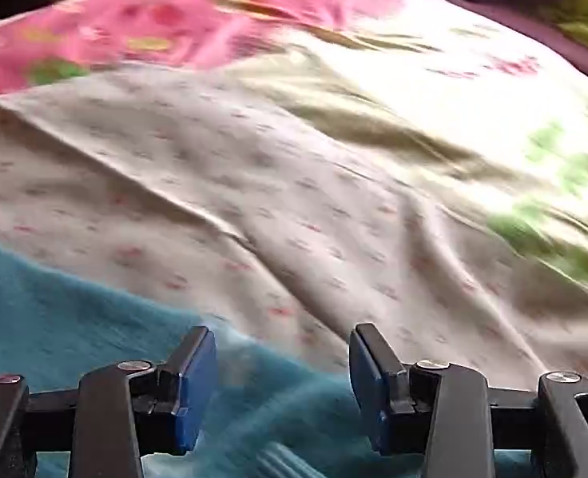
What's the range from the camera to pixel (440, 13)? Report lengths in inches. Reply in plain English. Seen from the camera, pixel (440, 13) lies at a depth of 39.4 in.
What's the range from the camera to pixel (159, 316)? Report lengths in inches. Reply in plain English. Seen from the camera, pixel (159, 316) lies at a depth of 13.7 in.
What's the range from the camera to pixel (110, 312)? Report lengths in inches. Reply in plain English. Seen from the camera, pixel (110, 312) lies at a depth of 13.6 in.
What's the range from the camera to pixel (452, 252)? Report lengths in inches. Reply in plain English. Seen from the camera, pixel (452, 252) lies at a depth of 18.5 in.
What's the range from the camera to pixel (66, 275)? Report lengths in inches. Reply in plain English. Seen from the camera, pixel (66, 275) lies at a depth of 14.4 in.
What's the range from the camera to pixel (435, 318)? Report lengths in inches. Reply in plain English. Seen from the camera, pixel (435, 318) lies at a depth of 16.3 in.
